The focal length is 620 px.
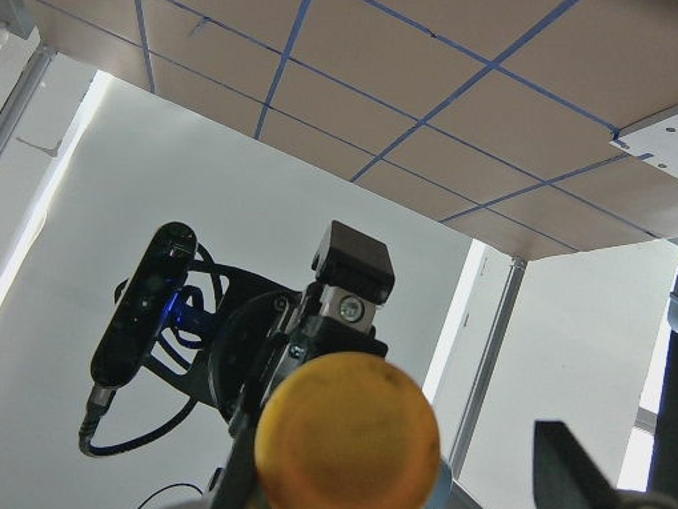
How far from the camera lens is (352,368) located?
135 mm

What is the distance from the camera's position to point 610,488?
0.118m

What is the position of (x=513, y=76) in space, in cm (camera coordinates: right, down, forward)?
(21.6, -22.1, 74.8)

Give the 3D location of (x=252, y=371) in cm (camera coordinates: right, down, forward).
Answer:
(-3.8, 5.2, 27.9)

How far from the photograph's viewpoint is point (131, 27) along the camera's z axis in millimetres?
1040

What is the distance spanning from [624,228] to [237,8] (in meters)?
0.756

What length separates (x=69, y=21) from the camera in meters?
1.119

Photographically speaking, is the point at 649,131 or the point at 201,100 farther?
the point at 201,100

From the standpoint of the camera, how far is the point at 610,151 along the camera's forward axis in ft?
2.744

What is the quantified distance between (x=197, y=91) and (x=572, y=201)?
2.443 ft

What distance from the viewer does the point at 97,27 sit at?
43.19 inches

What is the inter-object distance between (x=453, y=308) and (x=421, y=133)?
154.2 cm

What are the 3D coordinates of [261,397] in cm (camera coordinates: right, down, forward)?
(-3.1, 5.8, 25.3)

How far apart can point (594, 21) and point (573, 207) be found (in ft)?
1.730

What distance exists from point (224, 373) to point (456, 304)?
2.251m

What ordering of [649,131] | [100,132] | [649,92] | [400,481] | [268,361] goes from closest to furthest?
[400,481]
[268,361]
[649,92]
[649,131]
[100,132]

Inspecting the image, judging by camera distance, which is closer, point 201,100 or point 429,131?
point 429,131

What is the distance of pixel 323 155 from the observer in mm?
1315

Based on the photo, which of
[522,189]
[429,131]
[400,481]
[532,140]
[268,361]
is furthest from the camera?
[522,189]

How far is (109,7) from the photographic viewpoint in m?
0.993

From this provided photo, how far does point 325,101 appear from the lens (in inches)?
40.90

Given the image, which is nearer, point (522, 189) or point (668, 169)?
point (668, 169)

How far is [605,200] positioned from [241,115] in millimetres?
718
